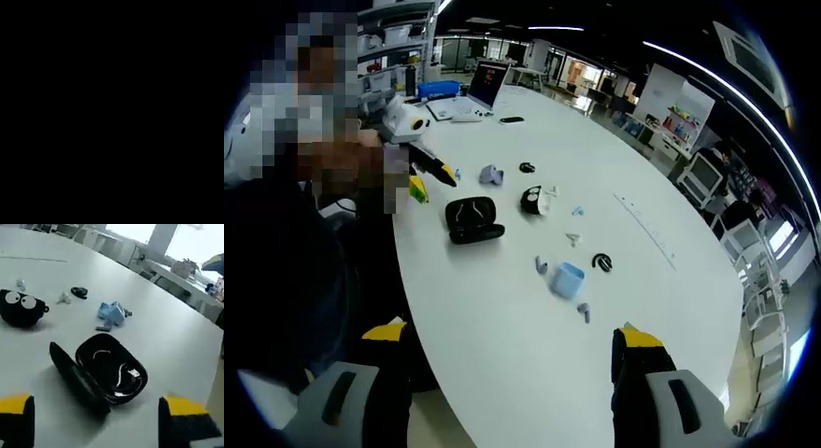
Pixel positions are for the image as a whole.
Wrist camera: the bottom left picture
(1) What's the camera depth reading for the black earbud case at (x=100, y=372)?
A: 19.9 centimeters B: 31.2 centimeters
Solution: A
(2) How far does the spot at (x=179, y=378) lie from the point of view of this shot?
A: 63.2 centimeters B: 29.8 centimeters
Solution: B
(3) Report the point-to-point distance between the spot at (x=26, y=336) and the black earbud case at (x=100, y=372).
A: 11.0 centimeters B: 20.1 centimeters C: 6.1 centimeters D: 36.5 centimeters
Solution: A
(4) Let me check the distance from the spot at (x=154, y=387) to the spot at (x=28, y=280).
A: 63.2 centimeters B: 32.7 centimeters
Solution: B
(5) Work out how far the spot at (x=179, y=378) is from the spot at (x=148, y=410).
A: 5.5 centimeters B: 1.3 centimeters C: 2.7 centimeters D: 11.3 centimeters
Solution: D
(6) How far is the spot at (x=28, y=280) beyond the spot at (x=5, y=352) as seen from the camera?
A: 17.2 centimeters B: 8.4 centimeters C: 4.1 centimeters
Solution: A
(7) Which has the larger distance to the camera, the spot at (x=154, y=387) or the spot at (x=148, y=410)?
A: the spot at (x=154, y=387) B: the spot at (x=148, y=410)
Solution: A
